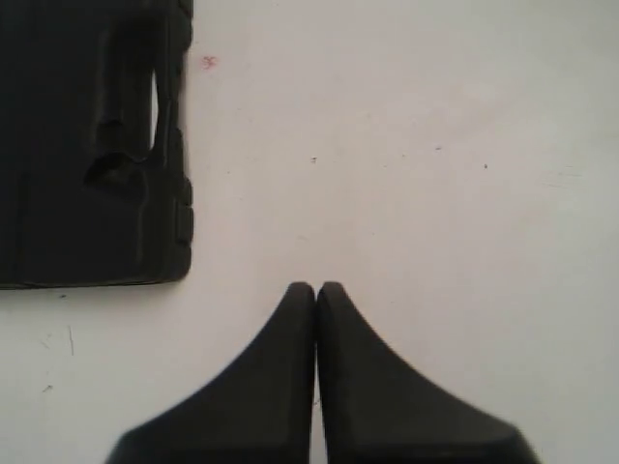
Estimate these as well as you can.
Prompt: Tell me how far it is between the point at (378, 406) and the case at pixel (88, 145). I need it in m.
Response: 0.338 m or so.

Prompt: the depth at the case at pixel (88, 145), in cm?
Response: Somewhere near 34.7 cm.

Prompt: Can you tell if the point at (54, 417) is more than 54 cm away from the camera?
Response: No.

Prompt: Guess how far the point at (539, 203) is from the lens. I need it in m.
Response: Somewhere near 0.294 m.

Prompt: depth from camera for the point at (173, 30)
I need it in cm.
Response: Its depth is about 36.9 cm.

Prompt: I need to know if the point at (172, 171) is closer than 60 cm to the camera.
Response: Yes.

